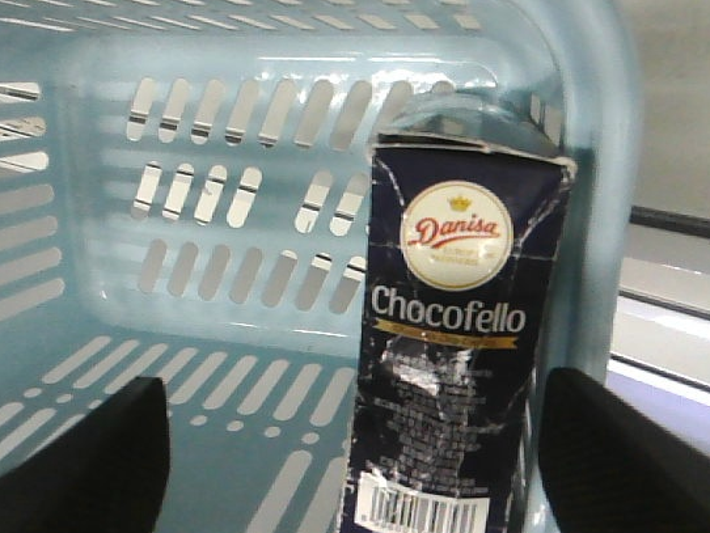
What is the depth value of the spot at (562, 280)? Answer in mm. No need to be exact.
135

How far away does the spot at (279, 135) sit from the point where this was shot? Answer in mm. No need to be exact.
295

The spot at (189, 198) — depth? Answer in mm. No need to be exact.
322

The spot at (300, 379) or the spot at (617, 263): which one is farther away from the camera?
spot at (300, 379)

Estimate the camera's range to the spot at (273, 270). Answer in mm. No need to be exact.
317

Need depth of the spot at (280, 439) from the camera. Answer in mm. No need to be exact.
264

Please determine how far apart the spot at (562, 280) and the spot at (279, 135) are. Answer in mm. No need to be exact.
188

